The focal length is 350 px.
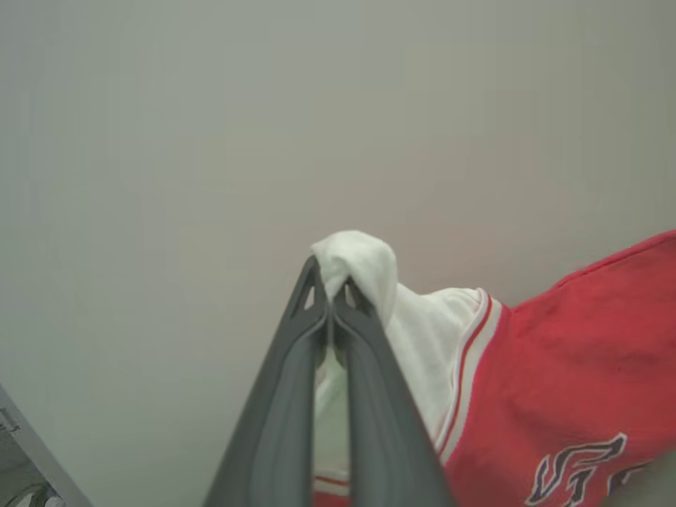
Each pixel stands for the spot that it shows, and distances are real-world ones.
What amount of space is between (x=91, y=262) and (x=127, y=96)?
13.7 cm

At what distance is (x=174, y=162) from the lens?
0.261 m

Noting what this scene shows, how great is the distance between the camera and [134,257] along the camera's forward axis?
0.276 metres

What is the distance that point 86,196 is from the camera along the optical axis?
0.260 meters

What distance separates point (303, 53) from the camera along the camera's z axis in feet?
0.875

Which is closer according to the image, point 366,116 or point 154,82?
point 154,82

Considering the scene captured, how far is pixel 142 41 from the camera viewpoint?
0.782 ft

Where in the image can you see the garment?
(605, 353)

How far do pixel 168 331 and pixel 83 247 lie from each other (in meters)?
0.104

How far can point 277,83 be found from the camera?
274 mm

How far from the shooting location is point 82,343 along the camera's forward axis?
28.9cm

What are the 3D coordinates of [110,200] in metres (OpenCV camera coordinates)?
(-0.182, -0.042, 0.258)

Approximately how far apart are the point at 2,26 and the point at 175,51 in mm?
125

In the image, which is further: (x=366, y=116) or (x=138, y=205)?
(x=366, y=116)

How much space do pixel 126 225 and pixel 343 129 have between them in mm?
201

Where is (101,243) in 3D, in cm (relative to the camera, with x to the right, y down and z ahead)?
(-19.2, -0.8, 26.3)

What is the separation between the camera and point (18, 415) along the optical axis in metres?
0.267
